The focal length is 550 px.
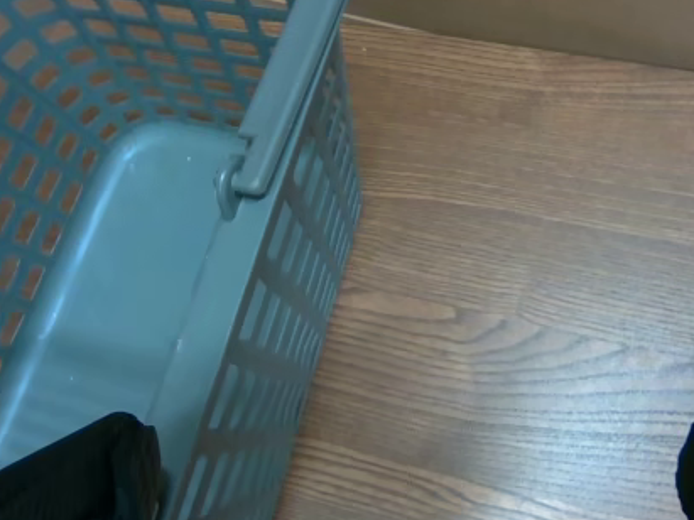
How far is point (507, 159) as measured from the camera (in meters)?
0.460

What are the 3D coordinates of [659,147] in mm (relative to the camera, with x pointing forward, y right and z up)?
(437, 265, 95)

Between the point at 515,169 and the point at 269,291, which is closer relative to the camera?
the point at 269,291

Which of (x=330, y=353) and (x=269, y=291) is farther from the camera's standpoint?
(x=330, y=353)

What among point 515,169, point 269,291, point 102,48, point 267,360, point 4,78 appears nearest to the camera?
point 269,291

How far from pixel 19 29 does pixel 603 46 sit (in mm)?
451

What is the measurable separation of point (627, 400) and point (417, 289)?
17.9 centimetres

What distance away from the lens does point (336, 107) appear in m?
0.288

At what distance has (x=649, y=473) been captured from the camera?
0.367m

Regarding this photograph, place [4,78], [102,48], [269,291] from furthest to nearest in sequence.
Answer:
[102,48] → [4,78] → [269,291]

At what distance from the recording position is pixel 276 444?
1.085 feet

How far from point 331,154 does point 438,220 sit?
0.181 meters

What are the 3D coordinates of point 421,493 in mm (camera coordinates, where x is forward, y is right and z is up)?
(396, 55, -170)

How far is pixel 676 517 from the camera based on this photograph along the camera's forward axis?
1.167 feet

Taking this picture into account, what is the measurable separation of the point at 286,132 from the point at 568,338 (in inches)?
12.41

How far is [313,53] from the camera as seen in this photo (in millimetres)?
183

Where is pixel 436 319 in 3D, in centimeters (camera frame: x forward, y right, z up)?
(43.1, 7.2, -4.8)

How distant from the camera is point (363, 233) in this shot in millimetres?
465

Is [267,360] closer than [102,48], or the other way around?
[267,360]

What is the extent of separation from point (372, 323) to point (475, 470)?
135 millimetres

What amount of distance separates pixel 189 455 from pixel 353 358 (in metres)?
0.285

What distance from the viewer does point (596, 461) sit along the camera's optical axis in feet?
1.236

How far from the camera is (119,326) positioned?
0.458m
